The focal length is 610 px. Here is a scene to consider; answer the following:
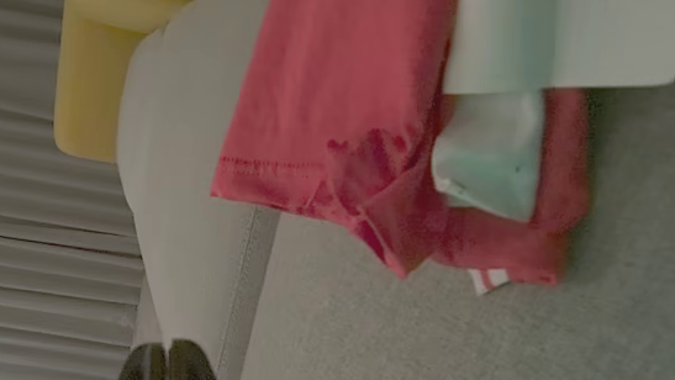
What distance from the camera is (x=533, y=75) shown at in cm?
16.9

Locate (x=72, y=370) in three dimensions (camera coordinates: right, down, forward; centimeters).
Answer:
(-170.2, 115.8, 363.4)

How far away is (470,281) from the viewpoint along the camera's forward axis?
0.665 ft

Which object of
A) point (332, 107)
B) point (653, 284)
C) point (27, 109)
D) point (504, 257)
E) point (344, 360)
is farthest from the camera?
point (27, 109)

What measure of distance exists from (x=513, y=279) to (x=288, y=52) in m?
0.118

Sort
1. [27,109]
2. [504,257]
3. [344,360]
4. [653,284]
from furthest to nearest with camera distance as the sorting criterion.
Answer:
[27,109]
[344,360]
[504,257]
[653,284]

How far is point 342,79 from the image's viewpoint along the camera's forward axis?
0.213 m

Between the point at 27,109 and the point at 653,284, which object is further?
the point at 27,109

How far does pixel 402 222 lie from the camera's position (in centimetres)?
17.5

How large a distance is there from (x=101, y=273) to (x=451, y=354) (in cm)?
372.9

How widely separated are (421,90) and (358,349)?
0.114 metres

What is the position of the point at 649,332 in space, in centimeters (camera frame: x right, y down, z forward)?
(6.6, 3.2, 15.0)

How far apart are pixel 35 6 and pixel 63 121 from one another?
908 mm

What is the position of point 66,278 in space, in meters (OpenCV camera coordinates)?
(-1.657, 0.510, 3.525)

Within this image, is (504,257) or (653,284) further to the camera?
(504,257)

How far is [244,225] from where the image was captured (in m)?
0.607

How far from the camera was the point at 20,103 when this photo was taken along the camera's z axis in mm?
3284

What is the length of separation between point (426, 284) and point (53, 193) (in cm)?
361.8

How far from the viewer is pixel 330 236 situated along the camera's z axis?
30.5 centimetres

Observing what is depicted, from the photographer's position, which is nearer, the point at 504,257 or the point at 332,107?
the point at 504,257

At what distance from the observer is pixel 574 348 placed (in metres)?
0.165

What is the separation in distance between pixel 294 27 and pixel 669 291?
15.0 centimetres

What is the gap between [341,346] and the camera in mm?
264
